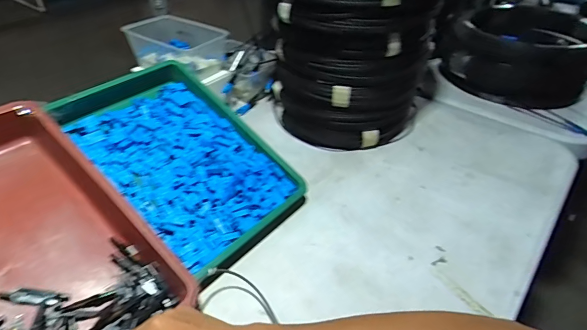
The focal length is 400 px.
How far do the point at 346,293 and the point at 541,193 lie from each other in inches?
15.08

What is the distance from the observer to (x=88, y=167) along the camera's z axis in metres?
0.48

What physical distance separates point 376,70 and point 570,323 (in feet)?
3.82

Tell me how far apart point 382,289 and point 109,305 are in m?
0.32

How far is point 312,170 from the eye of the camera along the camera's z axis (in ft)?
2.23

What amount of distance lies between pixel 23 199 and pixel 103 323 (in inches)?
7.68

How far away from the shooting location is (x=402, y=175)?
2.126 feet

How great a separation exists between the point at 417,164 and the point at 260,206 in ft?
0.95

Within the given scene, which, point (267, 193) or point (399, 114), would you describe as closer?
point (267, 193)

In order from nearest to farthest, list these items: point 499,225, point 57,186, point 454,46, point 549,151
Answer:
point 57,186, point 499,225, point 549,151, point 454,46

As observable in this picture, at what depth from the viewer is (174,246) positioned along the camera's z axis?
49.5 centimetres

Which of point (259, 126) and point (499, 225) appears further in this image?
point (259, 126)

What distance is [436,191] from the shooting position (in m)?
0.63

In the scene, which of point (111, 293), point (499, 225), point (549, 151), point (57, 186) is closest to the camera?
point (111, 293)

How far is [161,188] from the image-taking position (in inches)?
21.27

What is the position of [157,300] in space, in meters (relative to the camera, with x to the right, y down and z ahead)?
(-0.154, 0.154, 0.445)

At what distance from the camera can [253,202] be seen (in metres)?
0.55

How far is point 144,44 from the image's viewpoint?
0.73 meters

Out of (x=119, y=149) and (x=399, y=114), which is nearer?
(x=119, y=149)

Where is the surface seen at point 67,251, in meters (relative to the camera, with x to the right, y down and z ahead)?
(-0.268, 0.102, 0.462)

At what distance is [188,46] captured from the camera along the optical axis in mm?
766

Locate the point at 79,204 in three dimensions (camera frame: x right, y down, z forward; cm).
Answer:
(-27.3, 5.0, 50.0)

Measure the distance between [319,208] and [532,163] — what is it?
37.6 cm
